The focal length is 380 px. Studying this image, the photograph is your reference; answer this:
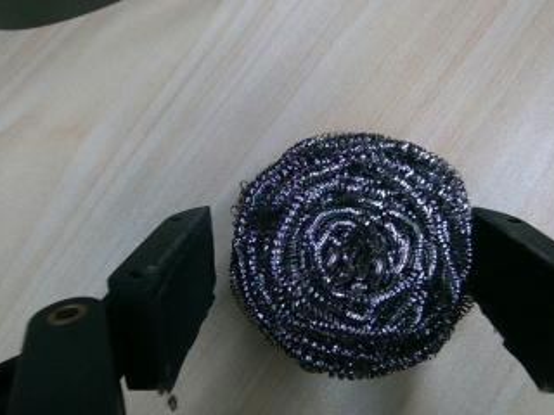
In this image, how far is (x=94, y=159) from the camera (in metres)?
0.127

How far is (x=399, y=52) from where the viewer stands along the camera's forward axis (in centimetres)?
12.6

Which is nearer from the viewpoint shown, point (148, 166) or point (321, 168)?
point (321, 168)

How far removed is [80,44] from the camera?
0.134m

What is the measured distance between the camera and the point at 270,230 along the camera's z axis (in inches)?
3.39

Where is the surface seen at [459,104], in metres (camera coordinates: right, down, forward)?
(0.062, -0.035, 0.122)

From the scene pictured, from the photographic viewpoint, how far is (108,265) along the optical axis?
12.2 centimetres

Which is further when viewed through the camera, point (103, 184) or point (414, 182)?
point (103, 184)

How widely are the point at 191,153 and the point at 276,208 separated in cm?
5.1

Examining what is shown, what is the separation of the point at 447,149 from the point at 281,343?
82 mm

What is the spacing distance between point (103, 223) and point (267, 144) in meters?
0.058

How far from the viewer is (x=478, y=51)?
12.5cm

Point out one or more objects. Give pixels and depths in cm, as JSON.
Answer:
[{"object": "scourer", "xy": [352, 255], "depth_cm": 8.1}]

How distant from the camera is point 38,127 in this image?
13.0 centimetres

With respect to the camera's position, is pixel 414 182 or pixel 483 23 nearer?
pixel 414 182

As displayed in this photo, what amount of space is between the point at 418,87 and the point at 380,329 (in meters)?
0.084

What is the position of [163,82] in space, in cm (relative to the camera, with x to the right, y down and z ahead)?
(-3.8, -4.2, 13.0)

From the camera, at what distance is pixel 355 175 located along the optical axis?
0.083m
